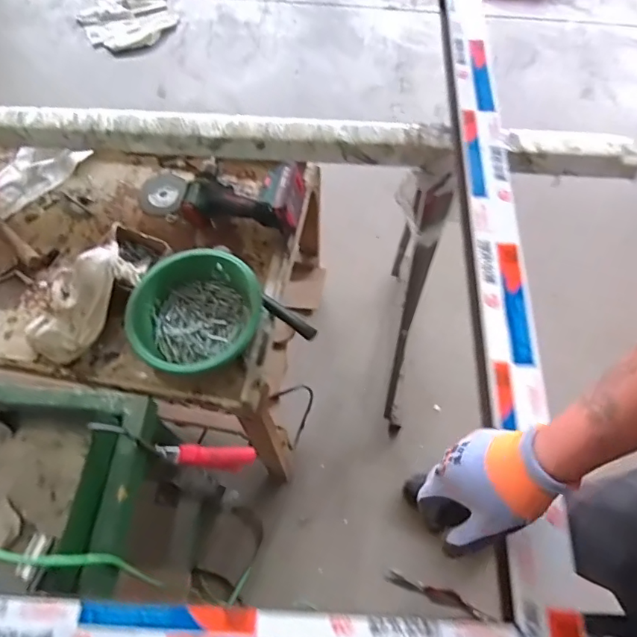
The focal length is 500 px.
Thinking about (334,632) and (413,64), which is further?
(413,64)

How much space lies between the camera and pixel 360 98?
6.856 ft

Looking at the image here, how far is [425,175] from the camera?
2.614 ft

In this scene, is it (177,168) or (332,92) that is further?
(332,92)

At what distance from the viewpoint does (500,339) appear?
54.4 cm

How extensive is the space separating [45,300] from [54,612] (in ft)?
2.102

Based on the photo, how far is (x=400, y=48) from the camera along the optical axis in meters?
2.150

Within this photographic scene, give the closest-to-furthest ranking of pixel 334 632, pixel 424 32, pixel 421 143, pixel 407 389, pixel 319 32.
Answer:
pixel 334 632, pixel 421 143, pixel 407 389, pixel 319 32, pixel 424 32

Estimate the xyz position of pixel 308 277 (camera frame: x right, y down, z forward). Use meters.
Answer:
(-0.027, -0.110, 1.324)

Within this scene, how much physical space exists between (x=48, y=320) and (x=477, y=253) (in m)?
0.753

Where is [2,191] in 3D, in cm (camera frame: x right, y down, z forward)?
(-65.9, -26.5, 103.9)

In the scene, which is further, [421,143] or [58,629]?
[421,143]

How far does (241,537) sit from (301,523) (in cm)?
15.6

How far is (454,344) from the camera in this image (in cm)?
146.9

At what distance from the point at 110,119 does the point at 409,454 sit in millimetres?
1077

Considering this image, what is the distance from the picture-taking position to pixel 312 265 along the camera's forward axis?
1.329m

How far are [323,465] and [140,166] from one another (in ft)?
2.852

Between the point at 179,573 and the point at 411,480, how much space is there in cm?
60.8

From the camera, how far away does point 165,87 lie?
2.165m

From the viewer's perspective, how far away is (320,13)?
2332 millimetres

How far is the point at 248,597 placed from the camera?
121.0cm

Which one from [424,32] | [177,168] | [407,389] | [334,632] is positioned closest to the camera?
[334,632]

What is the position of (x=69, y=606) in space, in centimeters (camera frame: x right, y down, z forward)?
(-22.1, 25.6, 44.1)
